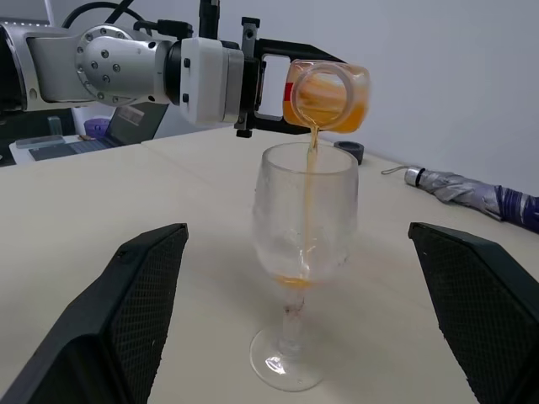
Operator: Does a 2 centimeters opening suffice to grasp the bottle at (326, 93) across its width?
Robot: no
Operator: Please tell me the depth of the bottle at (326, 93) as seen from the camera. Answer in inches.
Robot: 7.0
